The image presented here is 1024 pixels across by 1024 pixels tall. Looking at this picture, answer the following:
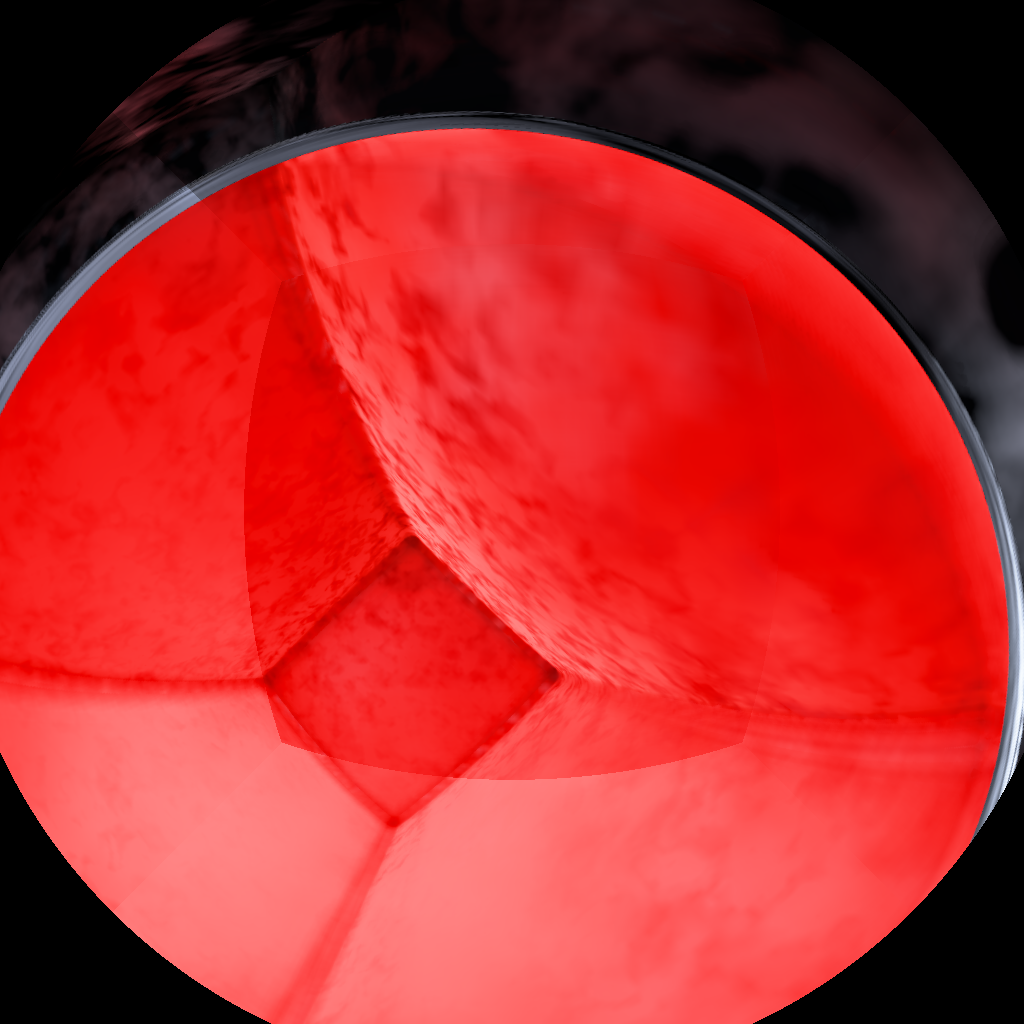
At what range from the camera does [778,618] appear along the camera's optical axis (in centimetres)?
8.9

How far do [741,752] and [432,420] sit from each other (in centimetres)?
28.0

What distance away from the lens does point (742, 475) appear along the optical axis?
0.234 ft

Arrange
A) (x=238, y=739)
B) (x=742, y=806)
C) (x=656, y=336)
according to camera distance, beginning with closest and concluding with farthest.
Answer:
(x=656, y=336), (x=742, y=806), (x=238, y=739)

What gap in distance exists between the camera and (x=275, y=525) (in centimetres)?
35.1

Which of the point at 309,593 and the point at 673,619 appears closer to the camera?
the point at 673,619

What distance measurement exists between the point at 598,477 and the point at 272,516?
38.5 cm

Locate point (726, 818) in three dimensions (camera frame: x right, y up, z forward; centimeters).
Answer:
(11.4, -16.3, 10.2)

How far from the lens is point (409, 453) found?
0.287 metres

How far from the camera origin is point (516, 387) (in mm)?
116

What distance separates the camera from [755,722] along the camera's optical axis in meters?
0.140

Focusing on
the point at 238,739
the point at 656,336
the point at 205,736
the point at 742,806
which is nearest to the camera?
the point at 656,336

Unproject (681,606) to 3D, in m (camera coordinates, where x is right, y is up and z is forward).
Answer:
(0.075, -0.042, 0.134)

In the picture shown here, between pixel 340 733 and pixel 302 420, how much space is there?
0.639m

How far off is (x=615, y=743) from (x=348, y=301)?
418mm

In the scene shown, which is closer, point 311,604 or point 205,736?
point 205,736

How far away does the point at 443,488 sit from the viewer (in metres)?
0.283

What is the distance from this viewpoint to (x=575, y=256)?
62 millimetres

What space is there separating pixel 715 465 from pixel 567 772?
1.175 ft

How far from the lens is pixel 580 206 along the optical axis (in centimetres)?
5.1

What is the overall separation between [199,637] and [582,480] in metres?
0.548

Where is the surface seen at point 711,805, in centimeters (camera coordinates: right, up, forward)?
(11.4, -16.8, 11.9)

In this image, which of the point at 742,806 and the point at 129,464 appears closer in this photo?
the point at 742,806
